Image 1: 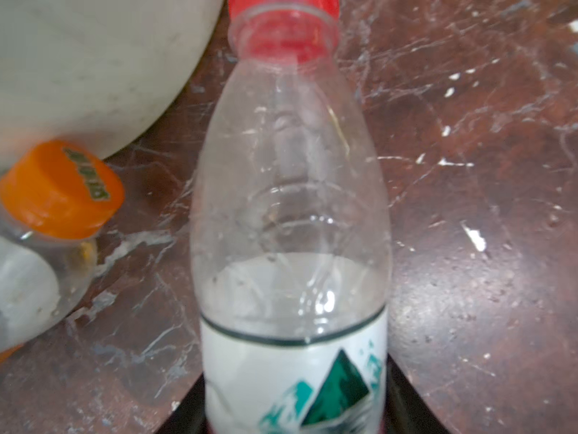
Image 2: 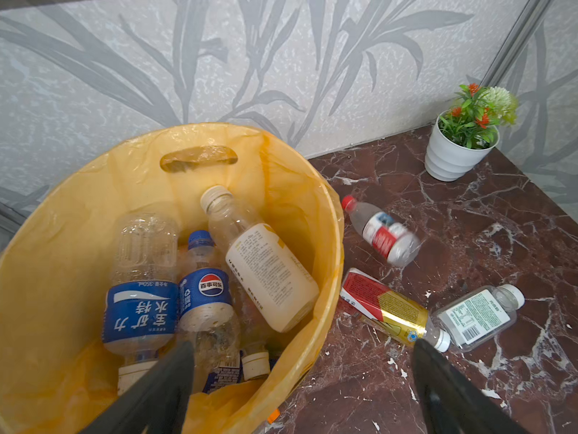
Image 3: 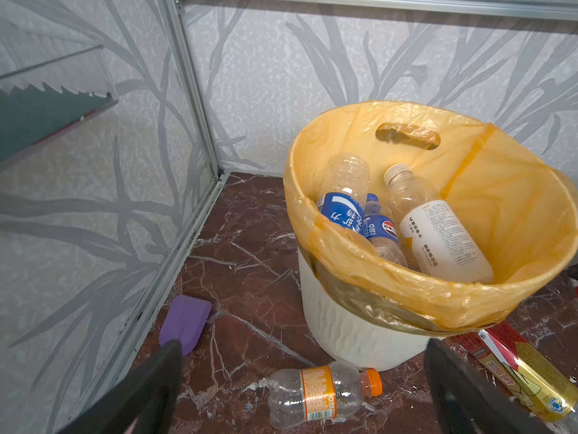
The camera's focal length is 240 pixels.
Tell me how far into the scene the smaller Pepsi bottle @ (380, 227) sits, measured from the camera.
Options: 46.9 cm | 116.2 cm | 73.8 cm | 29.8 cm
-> 29.8 cm
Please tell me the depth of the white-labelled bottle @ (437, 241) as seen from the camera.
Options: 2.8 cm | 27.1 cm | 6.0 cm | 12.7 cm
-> 27.1 cm
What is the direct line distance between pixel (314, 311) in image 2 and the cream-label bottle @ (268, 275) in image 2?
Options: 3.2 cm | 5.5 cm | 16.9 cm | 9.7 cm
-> 9.7 cm
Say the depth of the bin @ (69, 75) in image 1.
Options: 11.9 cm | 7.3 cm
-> 7.3 cm
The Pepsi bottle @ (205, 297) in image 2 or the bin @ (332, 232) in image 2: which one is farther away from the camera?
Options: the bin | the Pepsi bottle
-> the Pepsi bottle
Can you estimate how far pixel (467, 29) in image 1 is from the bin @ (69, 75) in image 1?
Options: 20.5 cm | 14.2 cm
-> 14.2 cm
